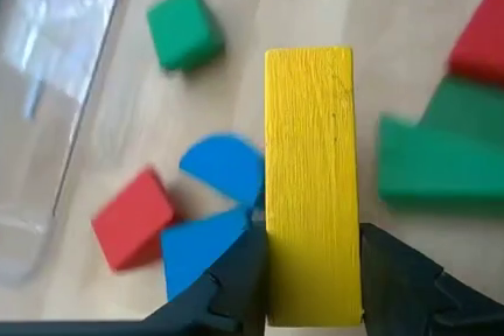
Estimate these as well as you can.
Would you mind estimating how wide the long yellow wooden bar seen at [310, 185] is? roughly 2.3 cm
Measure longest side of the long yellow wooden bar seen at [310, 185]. roughly 7.3 cm
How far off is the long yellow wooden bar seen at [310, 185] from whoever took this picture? roughly 9.7 cm
